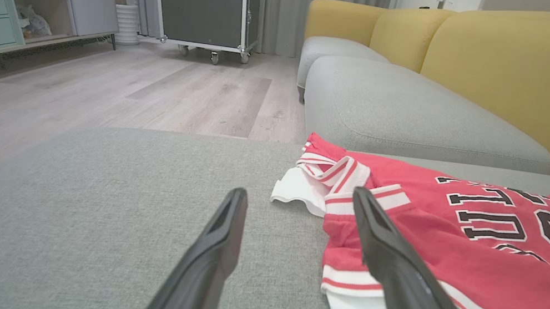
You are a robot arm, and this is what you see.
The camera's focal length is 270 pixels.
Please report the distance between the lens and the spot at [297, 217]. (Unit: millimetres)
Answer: 234
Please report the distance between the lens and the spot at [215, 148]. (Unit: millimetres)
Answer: 344
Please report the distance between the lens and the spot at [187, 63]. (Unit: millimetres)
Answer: 2456
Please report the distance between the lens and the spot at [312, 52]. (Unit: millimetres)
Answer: 1713
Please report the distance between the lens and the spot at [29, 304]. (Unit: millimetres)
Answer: 154
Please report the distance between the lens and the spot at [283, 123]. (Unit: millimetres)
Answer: 1478
